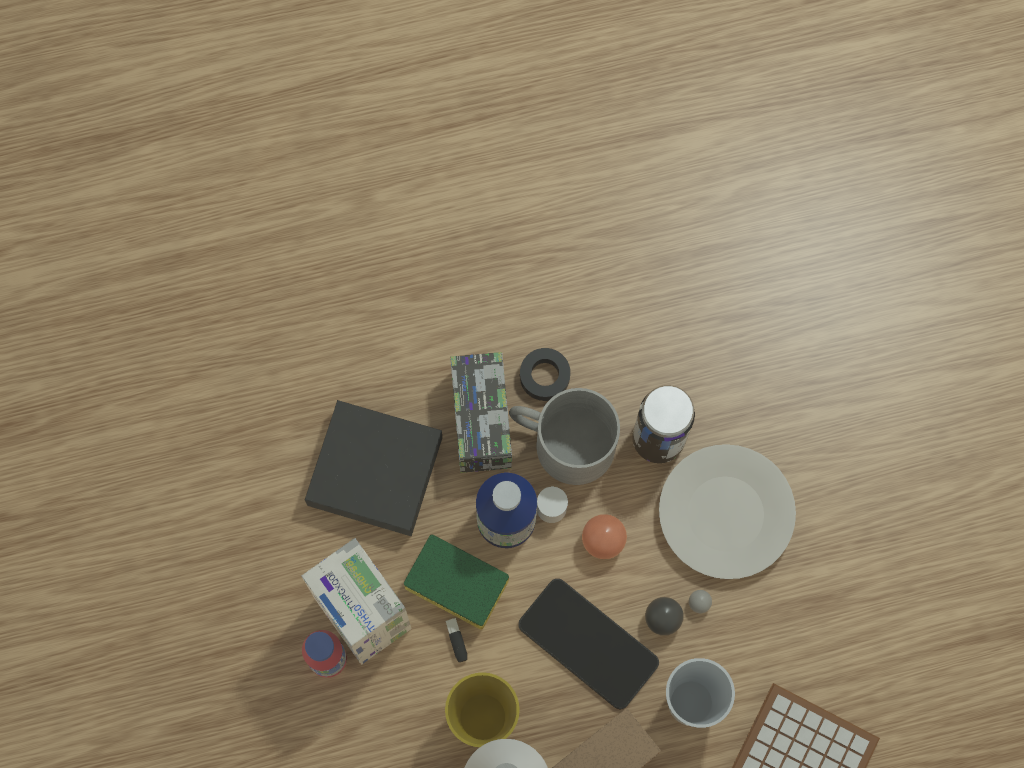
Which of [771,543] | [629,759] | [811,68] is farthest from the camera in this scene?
[811,68]

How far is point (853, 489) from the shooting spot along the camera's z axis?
2292 mm

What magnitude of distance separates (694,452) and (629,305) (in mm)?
194

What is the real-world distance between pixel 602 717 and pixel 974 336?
2.033 feet

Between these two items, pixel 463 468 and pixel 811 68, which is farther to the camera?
pixel 811 68

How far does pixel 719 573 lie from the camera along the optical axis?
224.8 cm

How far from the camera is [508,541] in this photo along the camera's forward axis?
87.77 inches

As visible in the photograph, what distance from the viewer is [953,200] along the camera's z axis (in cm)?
238.1

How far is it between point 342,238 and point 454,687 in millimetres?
558

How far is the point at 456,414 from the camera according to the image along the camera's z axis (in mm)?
2239

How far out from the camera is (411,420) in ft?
7.575

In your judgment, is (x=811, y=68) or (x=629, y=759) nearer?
(x=629, y=759)

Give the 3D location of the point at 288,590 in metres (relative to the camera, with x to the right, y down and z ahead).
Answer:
(-0.251, 0.232, 2.259)

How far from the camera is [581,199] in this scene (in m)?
2.378

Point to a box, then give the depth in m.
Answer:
[481,412], 2.240 m

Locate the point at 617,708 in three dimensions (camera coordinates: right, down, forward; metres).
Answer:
(0.116, 0.358, 2.222)

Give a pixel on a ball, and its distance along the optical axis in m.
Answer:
[664, 616], 2.212 m

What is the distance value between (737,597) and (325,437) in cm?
49.7

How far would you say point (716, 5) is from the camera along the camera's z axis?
96.12 inches
